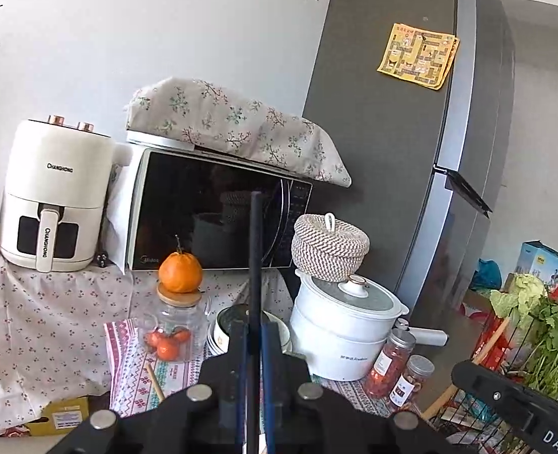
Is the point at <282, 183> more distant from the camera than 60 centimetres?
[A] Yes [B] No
A
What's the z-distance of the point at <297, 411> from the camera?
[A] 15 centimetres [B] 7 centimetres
B
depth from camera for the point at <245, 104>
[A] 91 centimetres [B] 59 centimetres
B
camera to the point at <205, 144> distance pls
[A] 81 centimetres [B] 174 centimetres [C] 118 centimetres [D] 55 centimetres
D
